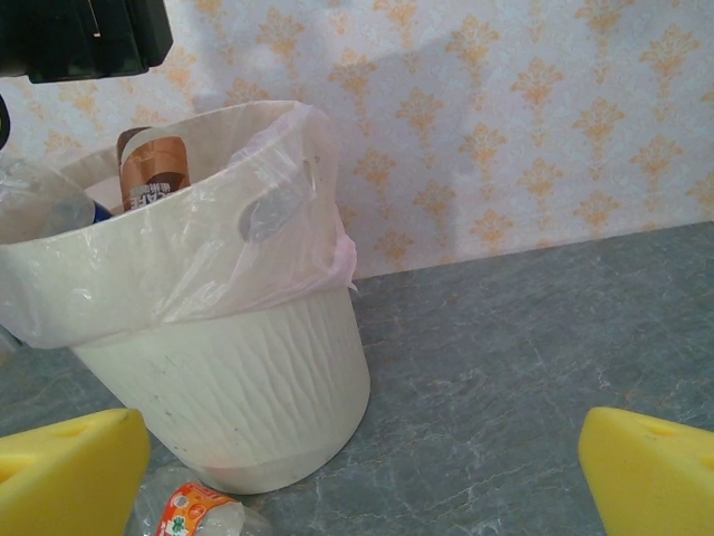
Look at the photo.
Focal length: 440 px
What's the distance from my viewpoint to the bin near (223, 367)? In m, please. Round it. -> Approximately 0.30 m
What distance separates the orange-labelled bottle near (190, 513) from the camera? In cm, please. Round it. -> Approximately 34 cm
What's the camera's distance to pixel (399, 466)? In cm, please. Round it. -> Approximately 40 cm
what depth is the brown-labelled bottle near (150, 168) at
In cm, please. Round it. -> Approximately 36 cm
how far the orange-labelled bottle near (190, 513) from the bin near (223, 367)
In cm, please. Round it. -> Approximately 14 cm
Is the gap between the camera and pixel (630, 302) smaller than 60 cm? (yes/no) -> Yes
